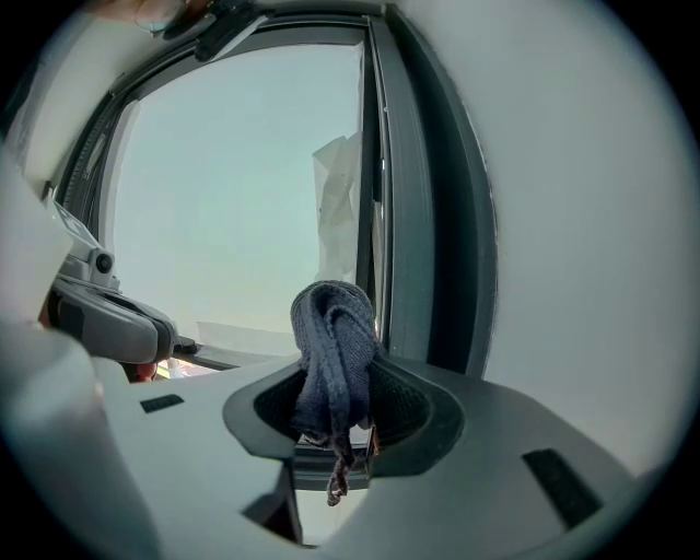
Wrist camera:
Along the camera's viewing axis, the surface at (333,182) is 19.8 cm out.
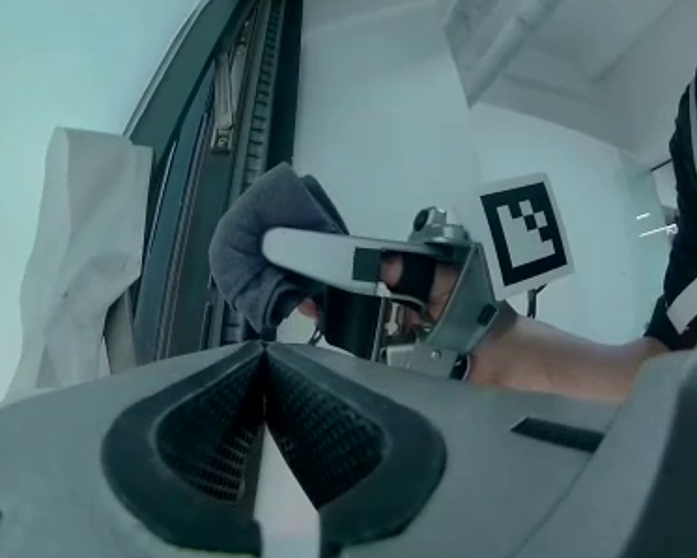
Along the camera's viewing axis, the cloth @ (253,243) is 17.3 cm out.
